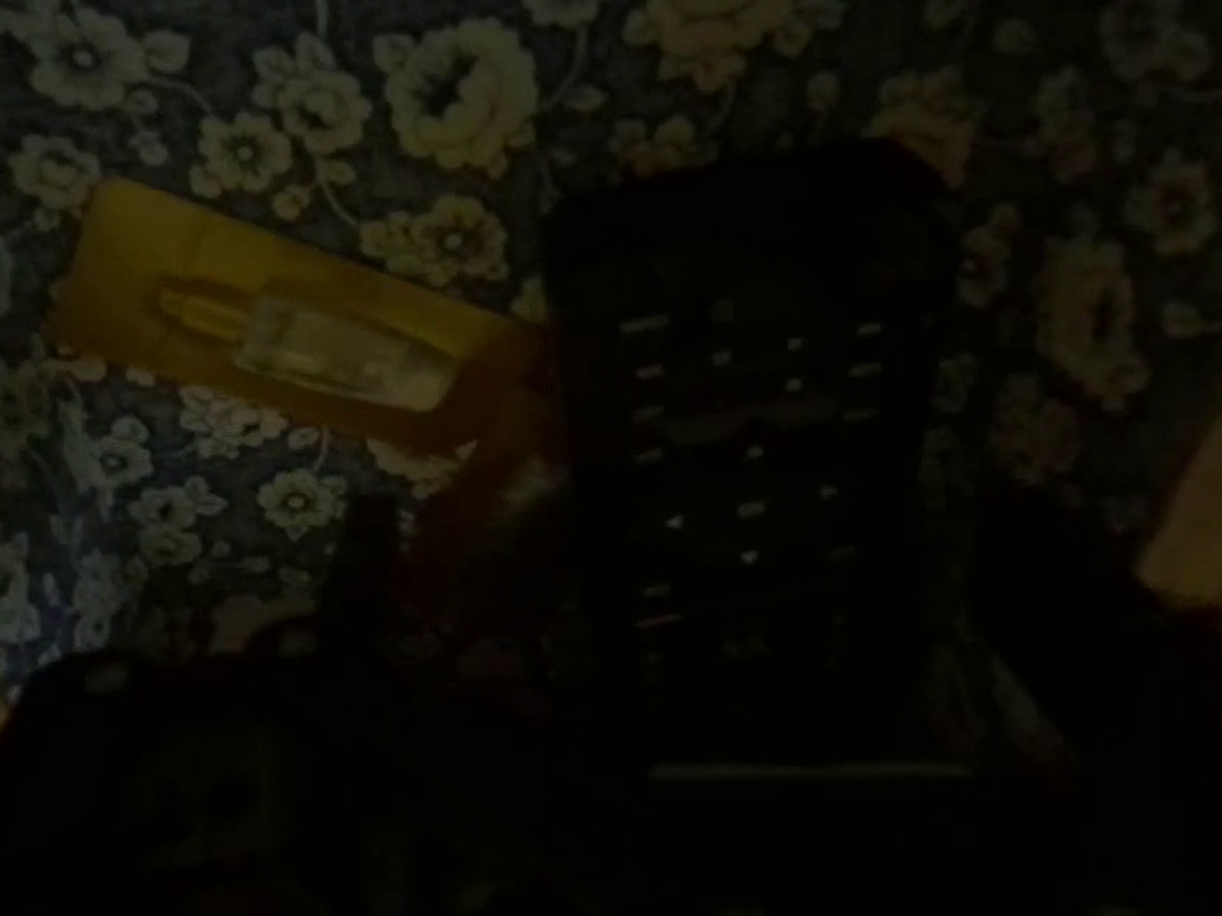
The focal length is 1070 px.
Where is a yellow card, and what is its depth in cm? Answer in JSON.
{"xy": [132, 280], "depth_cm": 15.4}
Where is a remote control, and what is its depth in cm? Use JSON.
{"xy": [754, 426], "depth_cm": 15.9}
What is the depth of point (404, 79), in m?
0.140
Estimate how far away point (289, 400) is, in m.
0.172
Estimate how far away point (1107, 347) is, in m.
0.138
